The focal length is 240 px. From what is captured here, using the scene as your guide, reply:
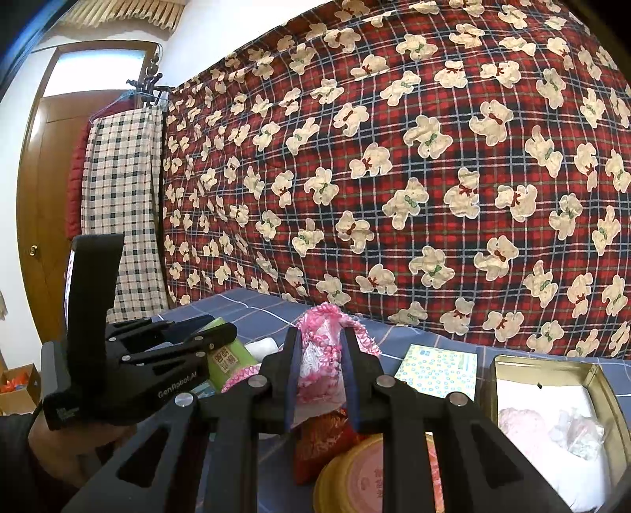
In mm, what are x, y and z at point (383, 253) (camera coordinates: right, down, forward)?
(110, -30, 399)

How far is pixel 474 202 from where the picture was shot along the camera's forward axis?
0.960 ft

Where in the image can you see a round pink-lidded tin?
[375,482]

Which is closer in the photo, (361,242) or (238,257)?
(361,242)

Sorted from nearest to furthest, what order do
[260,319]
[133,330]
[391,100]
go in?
[133,330]
[391,100]
[260,319]

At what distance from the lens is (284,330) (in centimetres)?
44.0

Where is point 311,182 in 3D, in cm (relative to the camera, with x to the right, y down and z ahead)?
(-1.3, -16.6, 43.3)

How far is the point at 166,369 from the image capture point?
118 mm

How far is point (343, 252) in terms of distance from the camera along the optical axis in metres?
0.44

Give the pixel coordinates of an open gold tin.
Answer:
(603, 395)

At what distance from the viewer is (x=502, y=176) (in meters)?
0.26

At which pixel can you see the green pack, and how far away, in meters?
[227,361], 0.193 meters

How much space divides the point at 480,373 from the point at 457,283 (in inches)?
5.80

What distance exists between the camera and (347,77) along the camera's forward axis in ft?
1.16

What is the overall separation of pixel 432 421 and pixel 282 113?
56.7 centimetres

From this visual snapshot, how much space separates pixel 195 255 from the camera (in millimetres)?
795

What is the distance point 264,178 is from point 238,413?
1.674 ft

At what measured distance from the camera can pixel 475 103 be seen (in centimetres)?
23.6

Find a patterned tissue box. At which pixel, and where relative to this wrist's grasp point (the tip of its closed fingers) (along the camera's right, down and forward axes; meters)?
(438,365), offset (0.131, 0.067, 0.100)

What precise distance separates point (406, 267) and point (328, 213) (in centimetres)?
16.7

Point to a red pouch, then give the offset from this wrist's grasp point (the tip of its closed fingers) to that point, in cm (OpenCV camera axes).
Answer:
[323,438], offset (0.3, 9.7, 3.2)

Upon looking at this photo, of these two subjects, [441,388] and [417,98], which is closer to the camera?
[441,388]
